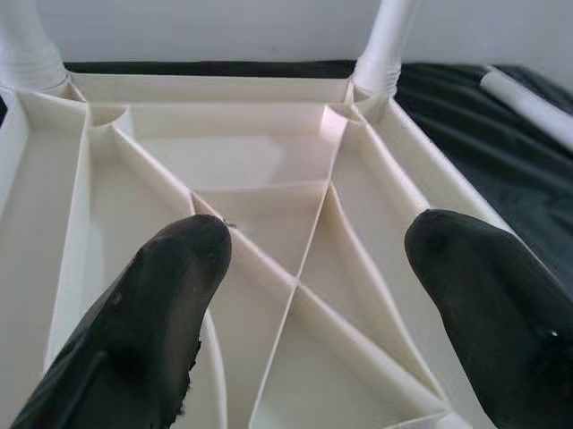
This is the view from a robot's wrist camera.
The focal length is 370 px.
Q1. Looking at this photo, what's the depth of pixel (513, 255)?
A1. 0.069 meters

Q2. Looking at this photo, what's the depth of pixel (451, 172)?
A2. 0.300 meters

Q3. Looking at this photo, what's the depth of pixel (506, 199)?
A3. 0.391 meters

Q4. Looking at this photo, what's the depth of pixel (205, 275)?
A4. 0.085 meters

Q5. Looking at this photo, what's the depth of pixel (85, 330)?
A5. 0.061 meters

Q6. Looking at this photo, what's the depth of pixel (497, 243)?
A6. 0.073 meters

